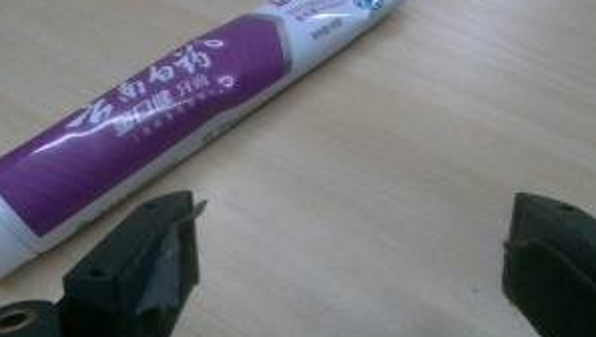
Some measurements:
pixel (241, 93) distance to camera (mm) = 158
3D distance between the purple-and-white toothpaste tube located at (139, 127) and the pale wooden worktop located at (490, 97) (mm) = 134
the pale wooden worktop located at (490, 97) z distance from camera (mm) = 176
